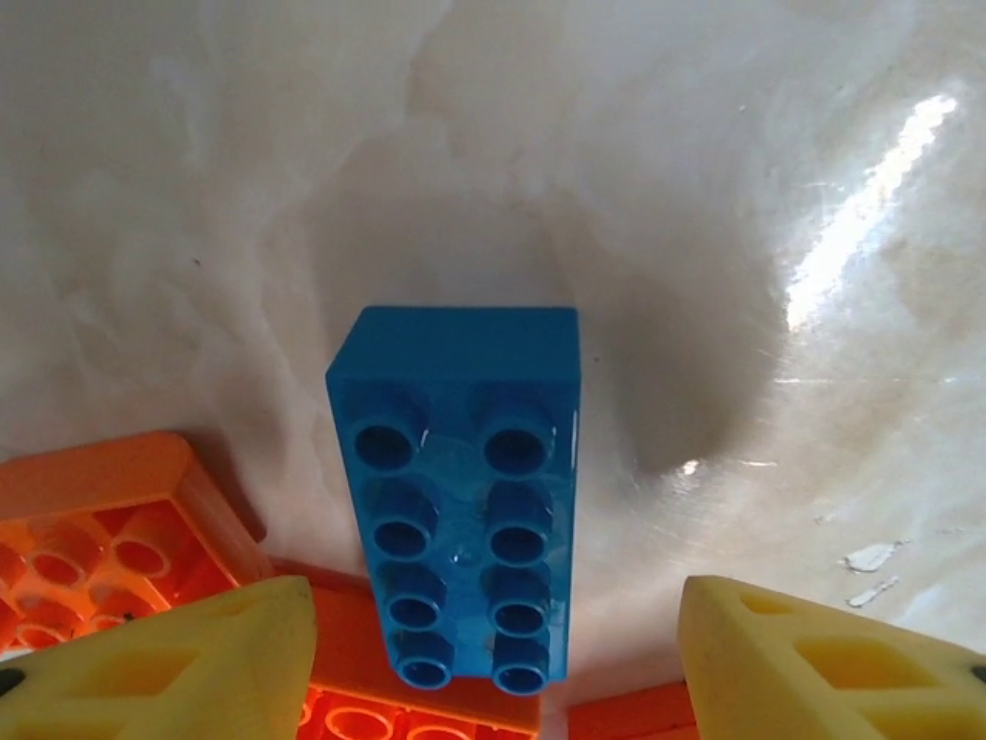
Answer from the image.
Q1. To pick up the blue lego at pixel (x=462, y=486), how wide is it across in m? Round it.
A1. 0.03 m.

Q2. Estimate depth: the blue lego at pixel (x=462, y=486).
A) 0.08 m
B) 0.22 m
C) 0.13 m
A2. A)

